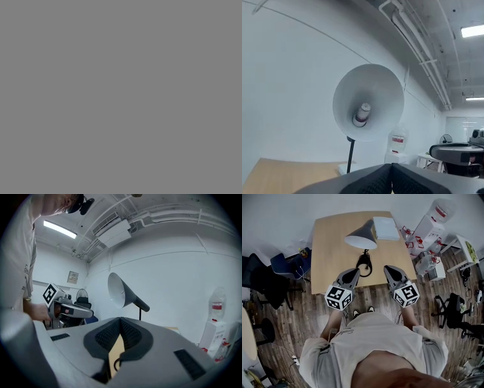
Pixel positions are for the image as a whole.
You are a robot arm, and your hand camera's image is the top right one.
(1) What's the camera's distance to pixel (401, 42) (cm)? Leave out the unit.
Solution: 209.0
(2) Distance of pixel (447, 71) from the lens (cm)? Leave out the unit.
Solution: 279.6
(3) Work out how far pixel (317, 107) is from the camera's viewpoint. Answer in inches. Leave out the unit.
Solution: 39.1
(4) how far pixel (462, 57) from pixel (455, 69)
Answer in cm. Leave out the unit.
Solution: 67.7
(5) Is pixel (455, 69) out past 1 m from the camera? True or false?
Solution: True.
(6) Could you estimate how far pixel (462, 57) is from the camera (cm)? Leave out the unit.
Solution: 200.4
